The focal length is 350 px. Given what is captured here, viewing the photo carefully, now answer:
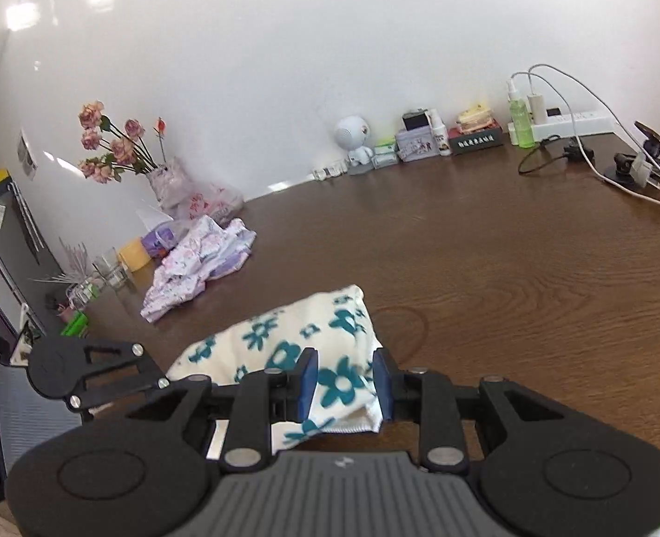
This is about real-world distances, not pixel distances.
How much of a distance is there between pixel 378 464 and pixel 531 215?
0.380 metres

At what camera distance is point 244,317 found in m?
0.426

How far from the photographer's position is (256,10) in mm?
688

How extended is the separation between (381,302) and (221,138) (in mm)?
857

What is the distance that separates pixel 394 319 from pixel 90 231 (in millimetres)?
2123

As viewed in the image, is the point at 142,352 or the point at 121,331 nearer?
the point at 142,352

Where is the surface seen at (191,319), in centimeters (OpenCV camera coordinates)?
(-20.8, 7.6, 48.9)

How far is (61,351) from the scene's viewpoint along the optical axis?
20.0cm

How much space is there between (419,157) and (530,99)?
0.880 ft

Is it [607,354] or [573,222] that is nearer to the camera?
[607,354]

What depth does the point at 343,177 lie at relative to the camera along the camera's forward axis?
31.60 inches

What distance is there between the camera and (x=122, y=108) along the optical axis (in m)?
1.060

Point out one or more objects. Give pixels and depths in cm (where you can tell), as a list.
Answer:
- crumpled purple-flowered garment (197, 264): 57.1 cm
- cloth (271, 347)
- stand (657, 147)

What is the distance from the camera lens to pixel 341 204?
0.639 meters

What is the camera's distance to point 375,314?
322 millimetres

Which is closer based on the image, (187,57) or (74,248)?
(187,57)

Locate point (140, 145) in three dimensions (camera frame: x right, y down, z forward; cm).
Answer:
(-61.6, -39.5, 95.3)

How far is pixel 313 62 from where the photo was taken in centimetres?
73.0
